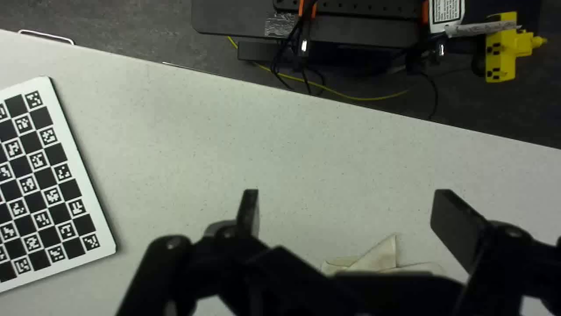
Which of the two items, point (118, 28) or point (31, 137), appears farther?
point (118, 28)

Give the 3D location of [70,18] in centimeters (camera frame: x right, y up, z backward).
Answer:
(-87.9, 58.9, -134.5)

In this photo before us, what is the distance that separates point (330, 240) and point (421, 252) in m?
0.157

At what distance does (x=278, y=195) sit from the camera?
21.26 inches

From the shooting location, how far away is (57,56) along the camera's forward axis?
1.667 ft

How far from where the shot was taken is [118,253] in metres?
0.556

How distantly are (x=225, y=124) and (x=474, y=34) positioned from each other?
41.7 centimetres

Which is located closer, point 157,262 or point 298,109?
point 157,262

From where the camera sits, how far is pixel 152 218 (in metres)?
0.548

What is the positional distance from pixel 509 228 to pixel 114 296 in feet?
2.051

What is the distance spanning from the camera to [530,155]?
1.719 ft

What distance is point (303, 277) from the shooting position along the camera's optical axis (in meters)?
0.086

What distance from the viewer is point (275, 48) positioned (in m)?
1.304

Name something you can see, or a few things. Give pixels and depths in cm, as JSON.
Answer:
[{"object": "cloth", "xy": [379, 259], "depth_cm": 54.6}]

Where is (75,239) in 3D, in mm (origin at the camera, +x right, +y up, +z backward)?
(-346, -136, -542)

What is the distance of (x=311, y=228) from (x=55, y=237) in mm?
433

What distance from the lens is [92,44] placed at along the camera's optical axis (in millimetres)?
1359

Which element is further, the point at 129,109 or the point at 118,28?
the point at 118,28
